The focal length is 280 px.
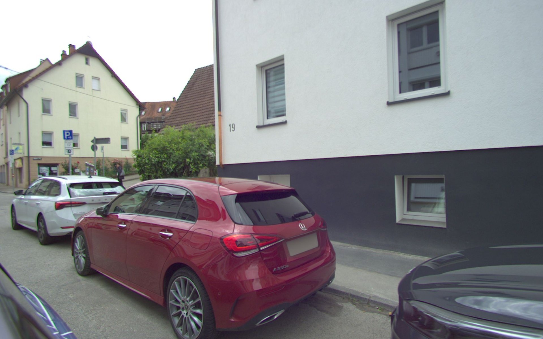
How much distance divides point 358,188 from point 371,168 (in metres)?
0.41

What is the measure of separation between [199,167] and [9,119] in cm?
3375

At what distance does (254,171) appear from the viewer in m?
6.69

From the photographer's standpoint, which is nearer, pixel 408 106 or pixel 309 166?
pixel 408 106

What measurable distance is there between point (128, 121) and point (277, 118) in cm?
3060

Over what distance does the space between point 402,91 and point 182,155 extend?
639cm

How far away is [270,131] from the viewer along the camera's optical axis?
637cm

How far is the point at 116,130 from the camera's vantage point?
102 feet

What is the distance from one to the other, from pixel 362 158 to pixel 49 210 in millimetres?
6200

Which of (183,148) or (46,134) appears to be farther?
(46,134)

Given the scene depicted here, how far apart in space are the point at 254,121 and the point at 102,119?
2933 centimetres

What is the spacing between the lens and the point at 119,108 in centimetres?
3143

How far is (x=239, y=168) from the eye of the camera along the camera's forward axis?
705cm

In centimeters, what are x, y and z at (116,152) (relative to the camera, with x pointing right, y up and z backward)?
(-1661, 174, -3097)

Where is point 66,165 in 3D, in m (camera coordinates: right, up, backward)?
(-19.59, 0.28, -27.58)

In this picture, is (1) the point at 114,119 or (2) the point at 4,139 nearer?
(1) the point at 114,119

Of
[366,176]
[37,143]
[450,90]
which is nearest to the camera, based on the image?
[450,90]

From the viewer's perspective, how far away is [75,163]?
2584cm

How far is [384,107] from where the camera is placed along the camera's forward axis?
474 centimetres

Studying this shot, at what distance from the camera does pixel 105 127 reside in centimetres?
3028

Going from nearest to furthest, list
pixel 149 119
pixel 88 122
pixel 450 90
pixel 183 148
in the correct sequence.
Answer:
pixel 450 90 < pixel 183 148 < pixel 88 122 < pixel 149 119

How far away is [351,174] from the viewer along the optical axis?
5122 mm

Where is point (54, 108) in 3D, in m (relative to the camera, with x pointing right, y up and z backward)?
(-20.31, 5.58, -26.88)
